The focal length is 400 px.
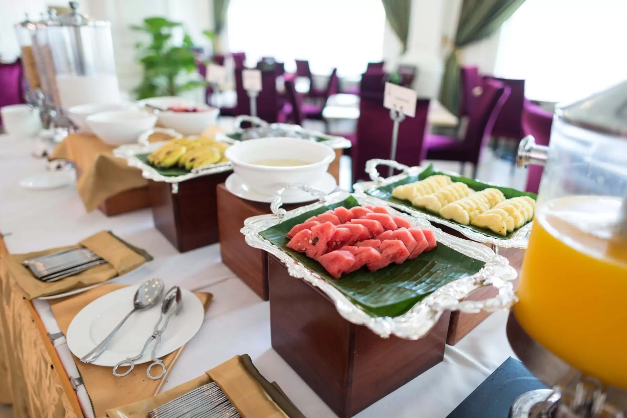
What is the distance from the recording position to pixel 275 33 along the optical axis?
5031 mm

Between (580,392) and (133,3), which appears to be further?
(133,3)

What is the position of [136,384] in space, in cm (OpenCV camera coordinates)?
(-23, 23, 52)

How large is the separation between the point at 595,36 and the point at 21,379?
394 centimetres

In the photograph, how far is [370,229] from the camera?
56 centimetres

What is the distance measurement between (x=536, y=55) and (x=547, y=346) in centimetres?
377

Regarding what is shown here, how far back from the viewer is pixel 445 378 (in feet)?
1.82

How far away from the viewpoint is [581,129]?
0.34 meters

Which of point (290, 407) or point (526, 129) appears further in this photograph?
point (526, 129)

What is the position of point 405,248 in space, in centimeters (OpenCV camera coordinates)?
(12, 5, 52)

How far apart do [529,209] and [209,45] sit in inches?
214

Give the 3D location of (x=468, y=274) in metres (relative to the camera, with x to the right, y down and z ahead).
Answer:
(0.19, 0.08, 0.50)

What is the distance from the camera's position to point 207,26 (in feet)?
17.6

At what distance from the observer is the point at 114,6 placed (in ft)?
11.3

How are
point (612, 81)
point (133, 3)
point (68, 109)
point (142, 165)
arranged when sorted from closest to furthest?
1. point (612, 81)
2. point (142, 165)
3. point (68, 109)
4. point (133, 3)

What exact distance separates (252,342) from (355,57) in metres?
4.48

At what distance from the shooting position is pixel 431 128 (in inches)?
146

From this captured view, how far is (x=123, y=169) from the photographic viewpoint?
1.02 meters

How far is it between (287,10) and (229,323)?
4925mm

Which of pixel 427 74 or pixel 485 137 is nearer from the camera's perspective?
pixel 485 137

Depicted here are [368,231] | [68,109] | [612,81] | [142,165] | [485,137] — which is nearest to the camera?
[612,81]

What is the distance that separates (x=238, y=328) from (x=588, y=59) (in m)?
3.63

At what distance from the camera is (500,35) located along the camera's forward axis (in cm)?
361
